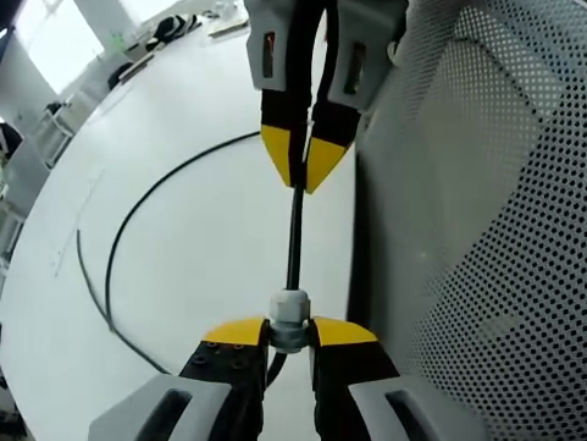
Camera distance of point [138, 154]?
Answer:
Roughly 45.8 centimeters
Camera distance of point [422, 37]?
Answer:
Roughly 14.6 centimeters
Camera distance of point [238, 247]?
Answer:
Roughly 27.7 centimeters
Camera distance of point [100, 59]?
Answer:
Roughly 194.0 centimeters
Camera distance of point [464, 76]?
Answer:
Roughly 12.3 centimeters
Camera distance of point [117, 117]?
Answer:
Roughly 65.0 centimeters
